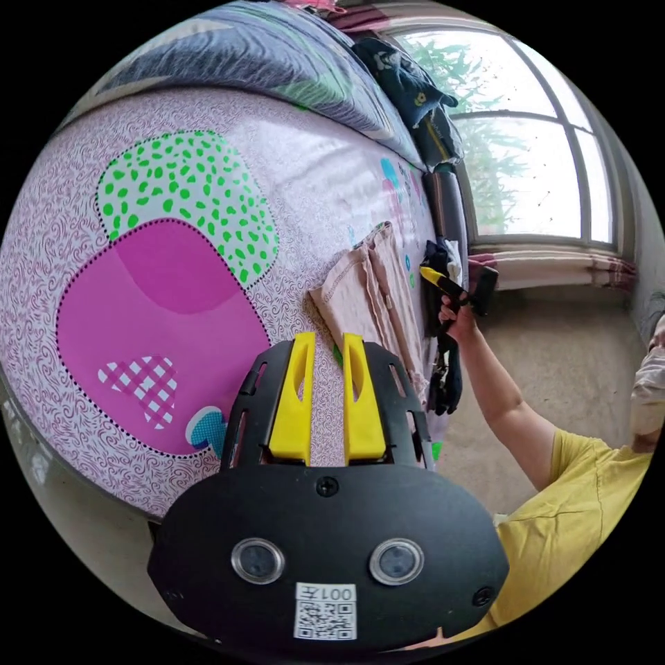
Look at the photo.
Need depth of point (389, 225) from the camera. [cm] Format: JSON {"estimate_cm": 33.0}
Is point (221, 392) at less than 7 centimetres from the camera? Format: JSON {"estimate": false}
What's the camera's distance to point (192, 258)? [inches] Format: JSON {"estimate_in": 3.7}
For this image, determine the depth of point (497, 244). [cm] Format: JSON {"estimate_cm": 124.8}
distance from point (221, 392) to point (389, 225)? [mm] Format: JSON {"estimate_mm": 379}
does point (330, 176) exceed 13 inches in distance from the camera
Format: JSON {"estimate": false}
